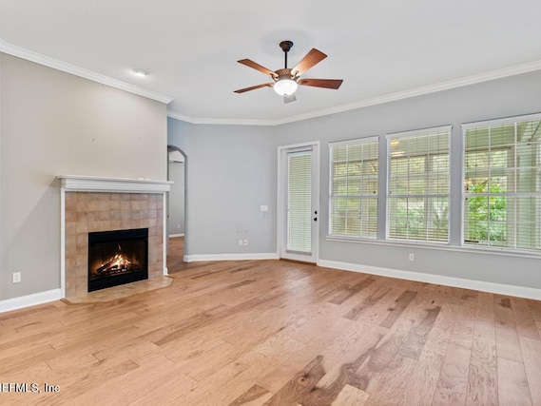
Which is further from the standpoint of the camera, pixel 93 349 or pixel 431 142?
pixel 431 142

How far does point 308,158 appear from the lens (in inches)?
226

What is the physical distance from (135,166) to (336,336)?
3.60 metres

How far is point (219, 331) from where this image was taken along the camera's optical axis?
8.85 feet

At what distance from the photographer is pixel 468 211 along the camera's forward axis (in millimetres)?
4185

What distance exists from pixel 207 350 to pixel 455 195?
393cm

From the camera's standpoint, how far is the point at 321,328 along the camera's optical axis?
9.18ft

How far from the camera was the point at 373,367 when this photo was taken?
2.17 m

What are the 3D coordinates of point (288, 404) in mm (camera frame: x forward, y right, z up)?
(1741, 107, -1223)

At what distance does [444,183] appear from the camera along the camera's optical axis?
4.35 meters

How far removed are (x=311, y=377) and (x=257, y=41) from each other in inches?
125

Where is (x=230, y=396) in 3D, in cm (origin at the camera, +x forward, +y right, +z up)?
(179, -25, -122)

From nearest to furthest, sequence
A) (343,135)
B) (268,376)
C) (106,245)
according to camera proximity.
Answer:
(268,376) < (106,245) < (343,135)

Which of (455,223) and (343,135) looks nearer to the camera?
(455,223)

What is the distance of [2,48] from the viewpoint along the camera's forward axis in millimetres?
3014

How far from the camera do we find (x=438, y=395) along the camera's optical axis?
1890 millimetres

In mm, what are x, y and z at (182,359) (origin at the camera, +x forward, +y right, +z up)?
(2195, -691, -1221)

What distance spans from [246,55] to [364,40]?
1.31 meters

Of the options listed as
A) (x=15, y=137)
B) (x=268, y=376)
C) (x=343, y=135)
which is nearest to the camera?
(x=268, y=376)

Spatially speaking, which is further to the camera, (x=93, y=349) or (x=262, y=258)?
(x=262, y=258)

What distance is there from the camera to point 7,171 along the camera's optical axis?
3.06 m

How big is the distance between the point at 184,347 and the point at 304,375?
102 centimetres

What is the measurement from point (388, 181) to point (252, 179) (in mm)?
2622
